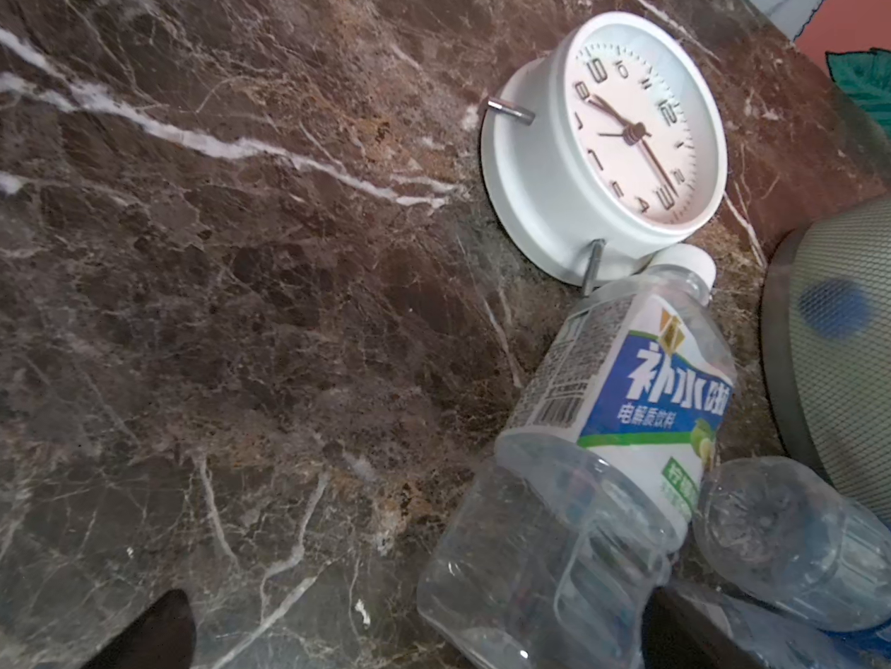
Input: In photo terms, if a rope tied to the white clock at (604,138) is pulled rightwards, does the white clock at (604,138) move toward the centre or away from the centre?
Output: away from the centre
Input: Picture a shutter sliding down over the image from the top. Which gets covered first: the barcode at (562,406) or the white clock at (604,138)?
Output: the white clock
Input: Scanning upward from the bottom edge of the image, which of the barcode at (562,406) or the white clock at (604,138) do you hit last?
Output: the white clock
